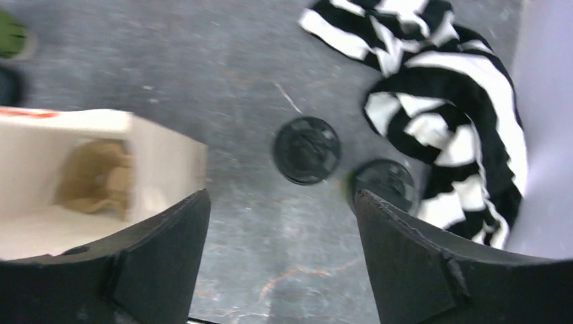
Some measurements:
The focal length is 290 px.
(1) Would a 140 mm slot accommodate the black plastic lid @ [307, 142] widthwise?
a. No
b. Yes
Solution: b. Yes
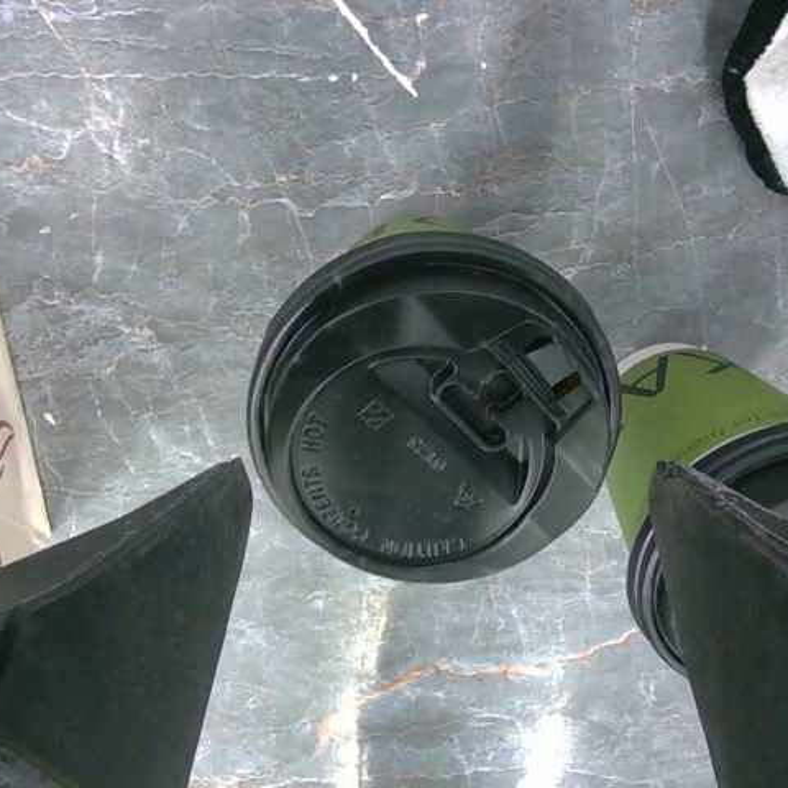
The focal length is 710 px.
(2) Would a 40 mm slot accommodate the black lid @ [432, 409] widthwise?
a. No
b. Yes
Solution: a. No
